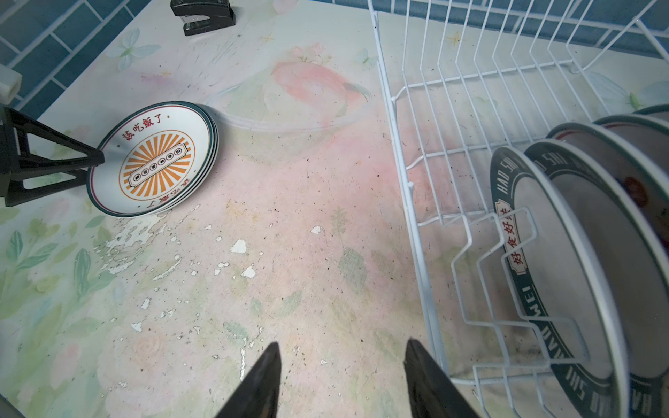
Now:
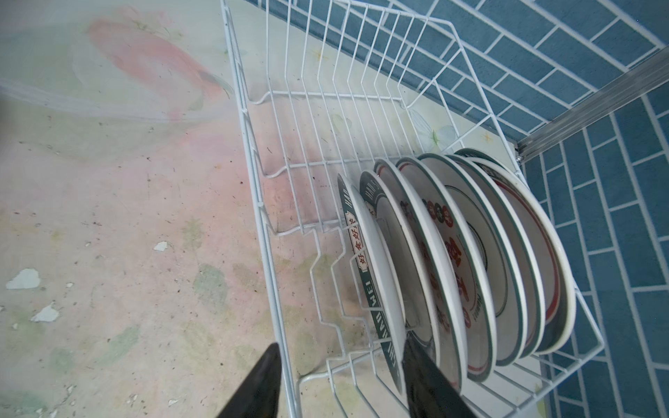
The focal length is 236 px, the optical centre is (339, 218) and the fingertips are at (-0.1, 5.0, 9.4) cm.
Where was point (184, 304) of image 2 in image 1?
[332, 280]
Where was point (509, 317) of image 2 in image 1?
out of view
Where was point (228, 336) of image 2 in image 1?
[367, 316]
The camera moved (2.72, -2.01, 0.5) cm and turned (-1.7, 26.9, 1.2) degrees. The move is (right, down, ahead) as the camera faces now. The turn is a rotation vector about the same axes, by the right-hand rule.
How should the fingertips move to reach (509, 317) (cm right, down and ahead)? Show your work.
Match in image 1: out of view, so can't triangulate
Depth ≈ 16.9 cm
Right of the camera ≈ 12.1 cm
Down from the camera ≈ 6.6 cm
Offset = (right, down, depth) - fingertips = (12.1, 6.6, 16.9) - (-0.1, 5.0, 9.4) = (12.2, 1.6, 7.5) cm
Between the fingers? no
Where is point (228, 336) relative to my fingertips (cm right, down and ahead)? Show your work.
Match in image 1: (367, 316)
Lens distortion: small
Corrected for the turn = (367, 316) rotated by (1.7, -26.9, -1.2) degrees = (255, 313)
Shift in x = 255 - 228 = 27 px
Pixels from centre = 255 - 339 = -84 px
Depth = (focal length × move right - pixels from centre × move ahead) / shift = (236 × 2.72 - (-84) × 0.5) / 27 = (641.92 - (-42)) / 27 = 683.92 / 27 = 25.3 cm
Right of the camera ≈ -12.0 cm
Down from the camera ≈ 11.8 cm
Offset = (right, down, depth) - fingertips = (-12.0, 11.8, 25.3) - (-0.1, 5.0, 9.4) = (-11.9, 6.8, 15.9) cm
Between the fingers? no
